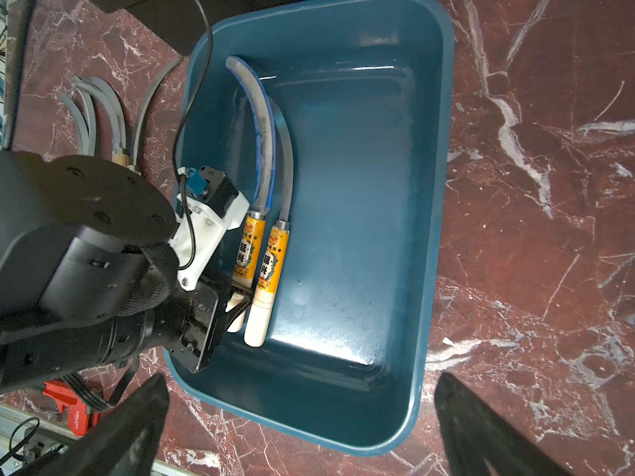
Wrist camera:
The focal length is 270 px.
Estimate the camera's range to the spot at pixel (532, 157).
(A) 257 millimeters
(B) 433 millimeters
(A)

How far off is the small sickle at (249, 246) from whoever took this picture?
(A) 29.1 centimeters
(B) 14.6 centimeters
(A)

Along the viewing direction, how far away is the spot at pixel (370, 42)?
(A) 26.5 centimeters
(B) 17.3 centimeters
(A)

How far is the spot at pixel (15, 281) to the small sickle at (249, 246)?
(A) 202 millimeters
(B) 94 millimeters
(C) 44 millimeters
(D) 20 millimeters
(A)

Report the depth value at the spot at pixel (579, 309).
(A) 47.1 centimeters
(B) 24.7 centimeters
(B)

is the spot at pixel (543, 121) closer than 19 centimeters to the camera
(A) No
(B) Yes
(A)

